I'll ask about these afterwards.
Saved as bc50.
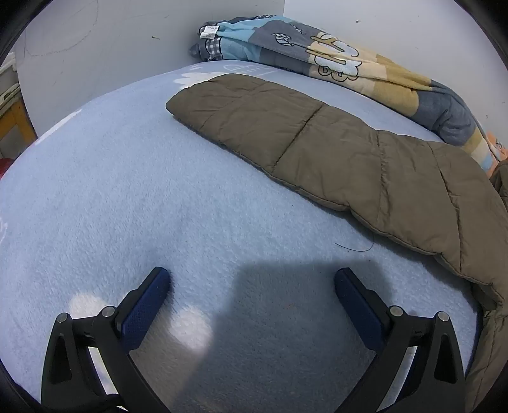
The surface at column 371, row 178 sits 11.3 centimetres from the camera.
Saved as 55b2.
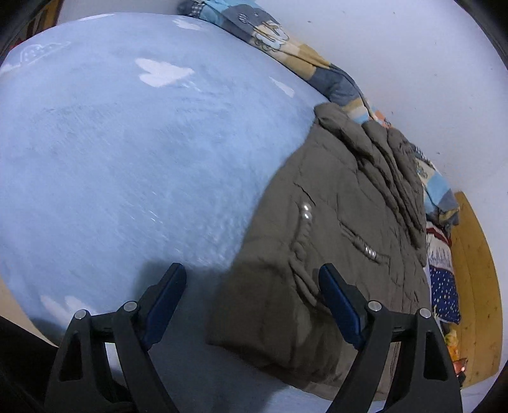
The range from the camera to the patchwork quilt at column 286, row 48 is 49.9 centimetres.
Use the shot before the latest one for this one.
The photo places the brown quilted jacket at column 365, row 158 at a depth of 12.5 centimetres.
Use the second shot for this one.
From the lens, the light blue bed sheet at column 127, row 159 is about 11.9 centimetres away.
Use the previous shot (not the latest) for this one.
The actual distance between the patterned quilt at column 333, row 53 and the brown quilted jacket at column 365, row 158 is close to 37.9 centimetres.
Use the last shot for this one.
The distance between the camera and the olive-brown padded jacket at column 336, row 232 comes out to 17.4 centimetres.
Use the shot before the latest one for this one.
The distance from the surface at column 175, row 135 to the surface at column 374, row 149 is 17.6 centimetres.
